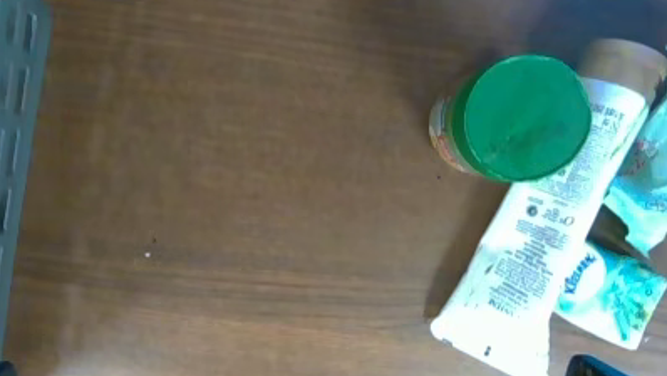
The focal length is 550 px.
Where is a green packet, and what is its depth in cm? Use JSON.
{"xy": [614, 287], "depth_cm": 33.7}
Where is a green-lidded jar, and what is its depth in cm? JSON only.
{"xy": [508, 123], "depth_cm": 27.8}
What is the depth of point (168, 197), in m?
0.369
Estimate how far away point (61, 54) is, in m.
0.361
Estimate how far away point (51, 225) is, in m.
0.373
